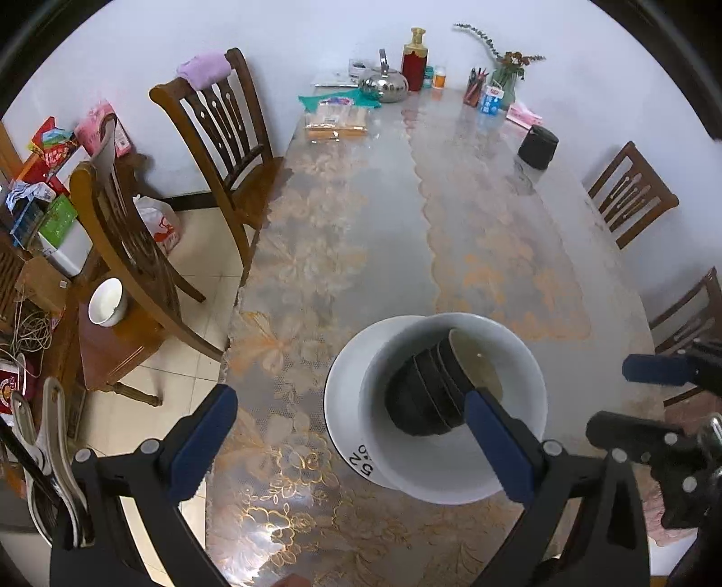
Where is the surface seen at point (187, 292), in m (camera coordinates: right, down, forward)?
(-0.708, -0.069, 1.056)

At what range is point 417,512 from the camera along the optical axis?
0.758 feet

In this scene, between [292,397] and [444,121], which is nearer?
[292,397]

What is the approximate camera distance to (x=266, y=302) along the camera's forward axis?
1.119ft

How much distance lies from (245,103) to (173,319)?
0.817 meters

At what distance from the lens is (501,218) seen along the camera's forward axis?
0.430 meters

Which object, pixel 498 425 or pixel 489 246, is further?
pixel 489 246

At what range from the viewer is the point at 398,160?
0.493 m

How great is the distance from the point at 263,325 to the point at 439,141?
1.859 ft

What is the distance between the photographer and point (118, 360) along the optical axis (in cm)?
59.9

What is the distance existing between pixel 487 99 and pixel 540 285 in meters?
0.725

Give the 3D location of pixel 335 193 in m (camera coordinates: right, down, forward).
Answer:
(-0.023, -0.192, 0.436)

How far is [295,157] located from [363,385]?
488mm

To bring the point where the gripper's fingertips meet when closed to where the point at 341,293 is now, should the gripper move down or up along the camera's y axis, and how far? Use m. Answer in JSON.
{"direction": "up", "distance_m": 0.054}

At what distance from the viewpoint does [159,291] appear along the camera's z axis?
0.657m

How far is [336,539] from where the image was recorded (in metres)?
0.216

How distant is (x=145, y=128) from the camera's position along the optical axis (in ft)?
2.874

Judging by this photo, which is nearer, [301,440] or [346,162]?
[301,440]

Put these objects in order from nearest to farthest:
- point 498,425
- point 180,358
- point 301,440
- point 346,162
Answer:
point 498,425, point 301,440, point 346,162, point 180,358

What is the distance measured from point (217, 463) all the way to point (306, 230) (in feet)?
1.102

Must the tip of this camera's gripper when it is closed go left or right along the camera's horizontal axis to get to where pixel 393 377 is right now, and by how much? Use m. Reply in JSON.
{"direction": "right", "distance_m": 0.030}

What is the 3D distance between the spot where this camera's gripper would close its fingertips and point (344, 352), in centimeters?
13.5

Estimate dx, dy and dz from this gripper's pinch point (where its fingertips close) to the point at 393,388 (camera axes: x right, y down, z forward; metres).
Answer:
(0.029, 0.018, 0.045)

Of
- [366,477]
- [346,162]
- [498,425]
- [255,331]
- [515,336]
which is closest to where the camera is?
[498,425]

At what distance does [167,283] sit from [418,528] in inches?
34.73

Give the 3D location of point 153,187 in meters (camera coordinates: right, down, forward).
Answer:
(-1.178, -0.728, 1.231)

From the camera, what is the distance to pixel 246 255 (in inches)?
43.32
